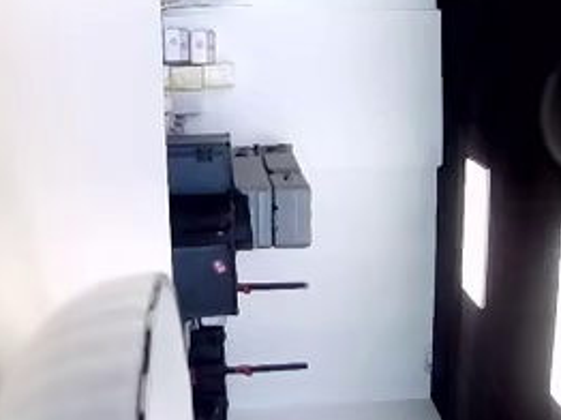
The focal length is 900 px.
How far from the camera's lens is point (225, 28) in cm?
391.5

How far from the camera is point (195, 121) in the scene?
3995mm

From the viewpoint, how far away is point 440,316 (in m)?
4.282

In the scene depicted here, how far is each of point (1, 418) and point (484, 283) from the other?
12.504ft

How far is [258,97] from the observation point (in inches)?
157.28

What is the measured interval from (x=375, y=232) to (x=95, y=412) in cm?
409.0

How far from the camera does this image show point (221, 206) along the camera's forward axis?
3752mm

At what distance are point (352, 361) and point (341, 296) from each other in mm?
342

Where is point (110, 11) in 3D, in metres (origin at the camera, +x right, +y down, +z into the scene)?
(-0.073, -0.085, 0.376)

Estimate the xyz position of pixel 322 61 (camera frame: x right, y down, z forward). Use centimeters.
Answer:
(18.9, -66.3, 399.0)

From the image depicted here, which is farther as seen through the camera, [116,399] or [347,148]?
[347,148]

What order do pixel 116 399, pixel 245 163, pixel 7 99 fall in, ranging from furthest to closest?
pixel 245 163, pixel 7 99, pixel 116 399

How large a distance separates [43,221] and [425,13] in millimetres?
3938

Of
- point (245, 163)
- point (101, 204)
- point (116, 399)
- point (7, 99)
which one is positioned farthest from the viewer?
point (245, 163)

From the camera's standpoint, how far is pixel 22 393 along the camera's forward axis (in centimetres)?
12.0

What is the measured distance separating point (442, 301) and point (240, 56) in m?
1.492

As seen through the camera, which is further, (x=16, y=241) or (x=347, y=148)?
(x=347, y=148)

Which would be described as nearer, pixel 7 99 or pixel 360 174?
pixel 7 99

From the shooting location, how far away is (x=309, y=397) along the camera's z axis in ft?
14.197

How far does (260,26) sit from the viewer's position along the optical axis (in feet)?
12.897

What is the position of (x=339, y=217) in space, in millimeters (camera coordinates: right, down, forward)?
(270, 35, 4132)

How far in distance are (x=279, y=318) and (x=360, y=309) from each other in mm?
390

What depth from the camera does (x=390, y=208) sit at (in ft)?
13.633
